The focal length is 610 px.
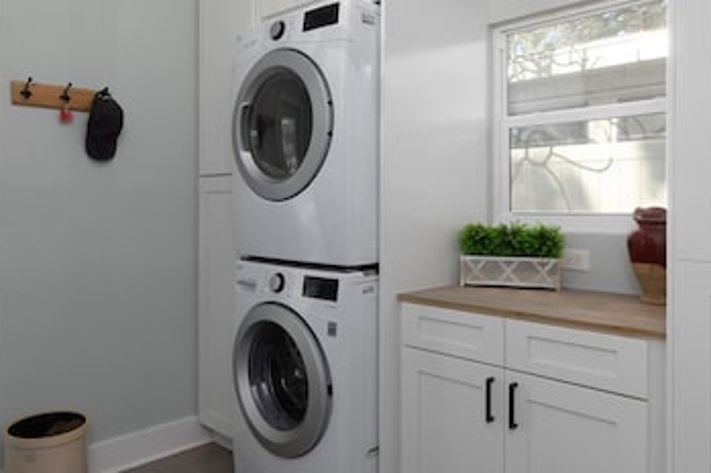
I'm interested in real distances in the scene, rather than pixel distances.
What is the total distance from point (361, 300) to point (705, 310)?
39.4 inches

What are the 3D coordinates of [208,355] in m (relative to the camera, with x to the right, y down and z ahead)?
(-0.73, 0.58, 2.96)

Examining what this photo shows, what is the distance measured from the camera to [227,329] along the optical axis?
2.88 m

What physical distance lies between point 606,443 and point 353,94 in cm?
130

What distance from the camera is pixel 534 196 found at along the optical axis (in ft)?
8.89

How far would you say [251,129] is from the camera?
2.42 metres

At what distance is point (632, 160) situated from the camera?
8.08ft

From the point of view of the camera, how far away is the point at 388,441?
2.25m

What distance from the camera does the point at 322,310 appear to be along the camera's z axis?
2.16m

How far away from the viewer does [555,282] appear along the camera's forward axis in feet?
7.95

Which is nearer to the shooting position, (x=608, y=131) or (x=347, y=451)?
(x=347, y=451)

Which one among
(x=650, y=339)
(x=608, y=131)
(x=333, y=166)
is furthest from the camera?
(x=608, y=131)

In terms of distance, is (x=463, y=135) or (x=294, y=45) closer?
(x=294, y=45)

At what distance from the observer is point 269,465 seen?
2.38 meters

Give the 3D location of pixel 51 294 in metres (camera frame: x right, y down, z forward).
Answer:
(-1.29, 0.24, 2.48)

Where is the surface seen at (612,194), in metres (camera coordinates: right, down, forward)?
(1.00, -0.17, 2.52)

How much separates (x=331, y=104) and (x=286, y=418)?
48.0 inches

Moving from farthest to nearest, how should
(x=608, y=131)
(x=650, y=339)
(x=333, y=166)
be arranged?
(x=608, y=131), (x=333, y=166), (x=650, y=339)

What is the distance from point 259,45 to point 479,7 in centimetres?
99

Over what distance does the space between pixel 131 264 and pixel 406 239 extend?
1314 mm

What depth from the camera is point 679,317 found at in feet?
5.33

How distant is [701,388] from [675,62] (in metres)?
0.81

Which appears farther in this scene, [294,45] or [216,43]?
[216,43]
